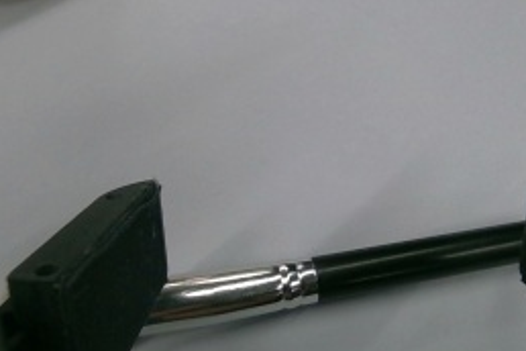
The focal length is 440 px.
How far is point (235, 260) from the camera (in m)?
0.126
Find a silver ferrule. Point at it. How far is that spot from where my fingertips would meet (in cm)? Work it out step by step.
Where the fingertips would meet: at (336, 206), depth ~ 11.4 cm
Silver ferrule: at (200, 301), depth ~ 11.3 cm
Forward = object depth - fingertip depth = 11.3 - 11.4 = -0.1 cm
Right of the fingertips ~ -3.4 cm
Down from the fingertips ~ 2.4 cm
Straight-line distance = sqrt(forward**2 + right**2 + down**2) = sqrt((-0.1)**2 + (-3.4)**2 + 2.4**2) = 4.2 cm
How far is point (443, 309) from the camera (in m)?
0.124
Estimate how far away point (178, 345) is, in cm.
11.4
